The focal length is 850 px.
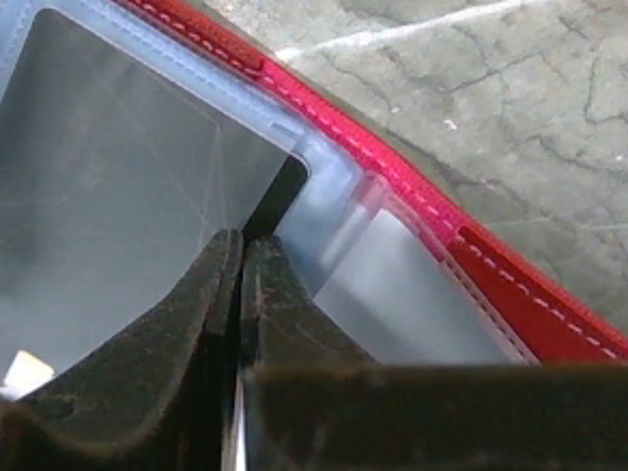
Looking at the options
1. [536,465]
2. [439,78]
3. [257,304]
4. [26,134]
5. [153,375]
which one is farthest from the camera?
[26,134]

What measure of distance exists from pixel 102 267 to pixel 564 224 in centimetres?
8.4

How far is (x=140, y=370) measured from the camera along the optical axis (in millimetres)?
86

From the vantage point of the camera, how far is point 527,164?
13.5 cm

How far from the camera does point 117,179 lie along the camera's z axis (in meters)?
0.15

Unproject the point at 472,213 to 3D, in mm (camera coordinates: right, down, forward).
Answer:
(26, -4, 141)

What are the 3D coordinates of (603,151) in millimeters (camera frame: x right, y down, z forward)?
(44, -13, 130)

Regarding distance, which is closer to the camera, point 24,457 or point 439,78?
point 24,457

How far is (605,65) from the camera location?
0.12 m

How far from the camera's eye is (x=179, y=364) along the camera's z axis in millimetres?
88

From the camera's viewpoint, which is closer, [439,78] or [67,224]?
[439,78]

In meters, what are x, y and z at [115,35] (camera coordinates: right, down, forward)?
(-0.035, -0.035, 0.143)

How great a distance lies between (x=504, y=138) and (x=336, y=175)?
28 mm

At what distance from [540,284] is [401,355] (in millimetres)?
27

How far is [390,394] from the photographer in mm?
35

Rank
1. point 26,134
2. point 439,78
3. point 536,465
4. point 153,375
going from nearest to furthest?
point 536,465 → point 153,375 → point 439,78 → point 26,134

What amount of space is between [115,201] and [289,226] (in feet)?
0.11

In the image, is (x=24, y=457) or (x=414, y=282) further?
(x=414, y=282)

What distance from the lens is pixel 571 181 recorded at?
13.3 cm

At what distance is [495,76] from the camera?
0.430 ft

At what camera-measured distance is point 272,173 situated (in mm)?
144
